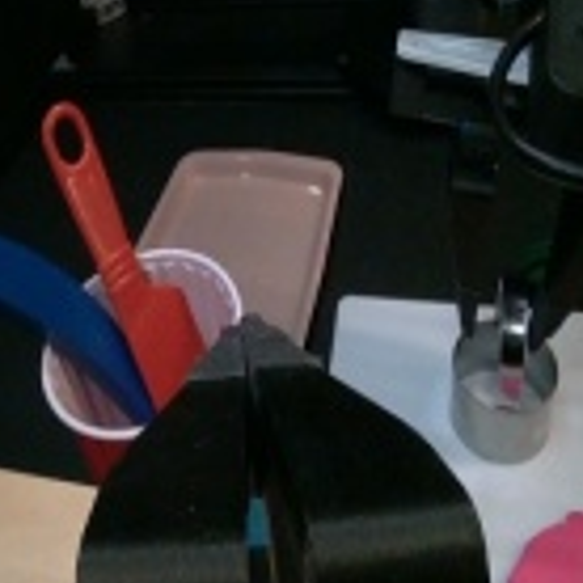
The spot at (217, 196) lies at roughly 0.548 m from the camera.
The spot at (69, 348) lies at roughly 0.306 m from the camera.
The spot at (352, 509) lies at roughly 0.078 m from the camera.
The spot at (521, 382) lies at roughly 0.356 m from the camera.
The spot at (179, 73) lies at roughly 0.676 m from the camera.
